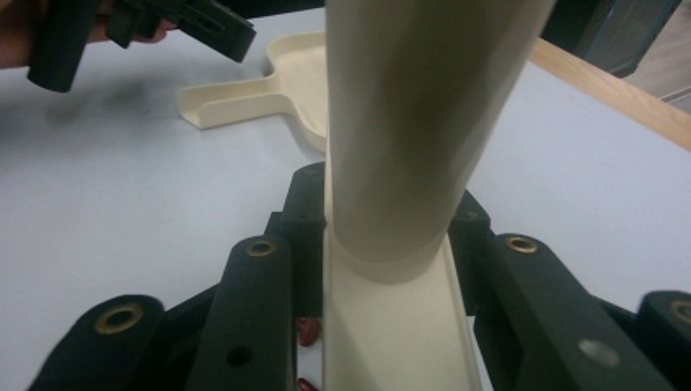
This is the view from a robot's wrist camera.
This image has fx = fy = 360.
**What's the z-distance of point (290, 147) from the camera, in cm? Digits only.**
26.0

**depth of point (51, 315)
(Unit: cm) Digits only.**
17.0

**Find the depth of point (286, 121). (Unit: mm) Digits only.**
281

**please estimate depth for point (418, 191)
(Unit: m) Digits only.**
0.063

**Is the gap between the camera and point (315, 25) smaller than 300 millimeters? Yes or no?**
No.

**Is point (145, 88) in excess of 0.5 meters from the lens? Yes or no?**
No.

